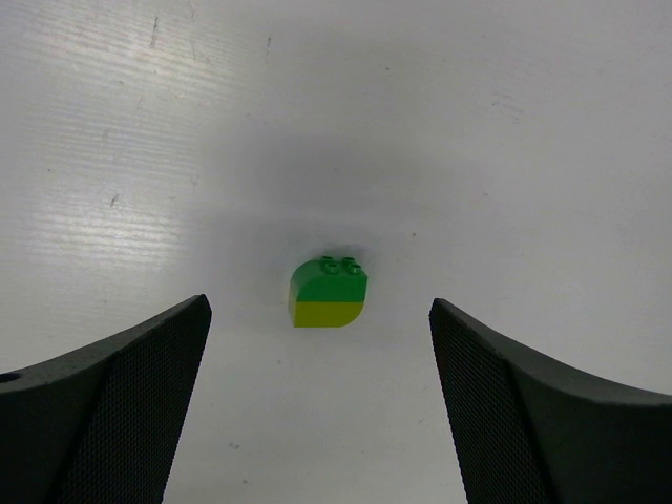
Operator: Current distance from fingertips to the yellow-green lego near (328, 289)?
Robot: The Euclidean distance from the gripper fingertips to the yellow-green lego near (328, 289) is 0.125 meters.
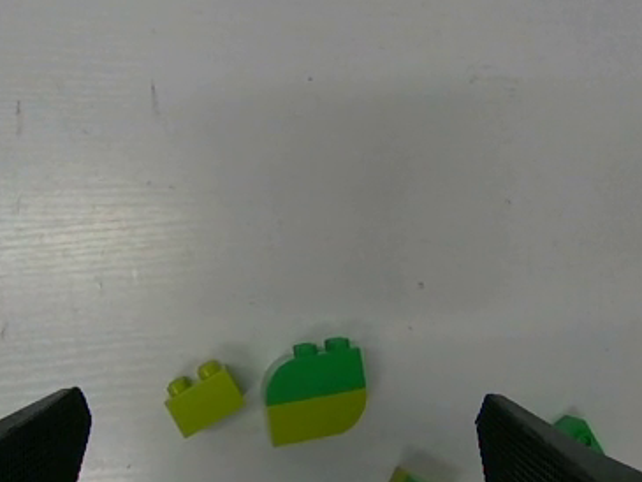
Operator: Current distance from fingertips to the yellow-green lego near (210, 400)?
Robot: The Euclidean distance from the gripper fingertips to the yellow-green lego near (210, 400) is 0.167 meters.
